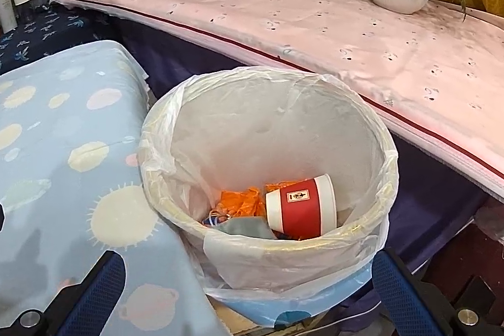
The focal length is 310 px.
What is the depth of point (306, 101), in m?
0.376
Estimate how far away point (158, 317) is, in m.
0.182
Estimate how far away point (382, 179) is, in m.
0.250
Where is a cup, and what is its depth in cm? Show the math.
Location: (299, 204)
Endpoints: (266, 218), (335, 202)
Size in pixels = √((335 - 266)² + (218 - 202)²) = 71 px
Physical size ≈ 8.9 cm
Distance from the camera = focal length · physical size / size in pixels = 310 · 8.9 / 71 = 38.9 cm
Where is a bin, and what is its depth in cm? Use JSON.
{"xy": [387, 153], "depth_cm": 27.0}
